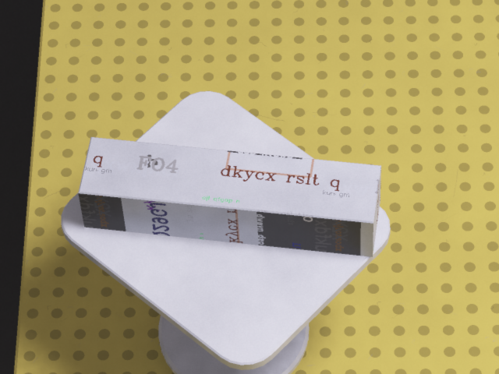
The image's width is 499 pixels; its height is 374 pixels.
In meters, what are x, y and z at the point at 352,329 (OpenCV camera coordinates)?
(0.068, 0.094, 1.438)

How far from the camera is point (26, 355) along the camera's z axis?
4.712 ft

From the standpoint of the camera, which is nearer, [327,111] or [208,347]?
[208,347]

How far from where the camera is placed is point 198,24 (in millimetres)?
1585

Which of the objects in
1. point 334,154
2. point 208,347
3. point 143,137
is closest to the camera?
point 208,347

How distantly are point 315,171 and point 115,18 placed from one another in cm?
34.2

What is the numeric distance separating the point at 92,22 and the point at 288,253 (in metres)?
0.35

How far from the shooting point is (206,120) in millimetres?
1371

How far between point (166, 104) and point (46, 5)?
12.8cm

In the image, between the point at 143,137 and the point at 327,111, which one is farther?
the point at 327,111

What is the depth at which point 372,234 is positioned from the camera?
1288 mm

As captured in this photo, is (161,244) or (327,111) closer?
(161,244)

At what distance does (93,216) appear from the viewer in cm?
131.7

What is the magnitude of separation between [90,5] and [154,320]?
27.4 centimetres

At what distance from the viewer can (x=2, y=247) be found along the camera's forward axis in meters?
2.23

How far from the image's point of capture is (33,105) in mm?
2332

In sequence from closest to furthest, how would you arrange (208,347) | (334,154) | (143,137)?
(208,347), (143,137), (334,154)

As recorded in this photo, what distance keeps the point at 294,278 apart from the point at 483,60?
0.32 meters

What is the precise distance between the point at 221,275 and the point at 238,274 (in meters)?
0.01

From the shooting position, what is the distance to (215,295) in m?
1.30

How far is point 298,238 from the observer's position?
51.35 inches

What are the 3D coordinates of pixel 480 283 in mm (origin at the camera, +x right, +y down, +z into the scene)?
(154, 64, 1455)

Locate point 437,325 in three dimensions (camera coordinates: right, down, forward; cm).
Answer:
(12.4, 9.1, 143.8)
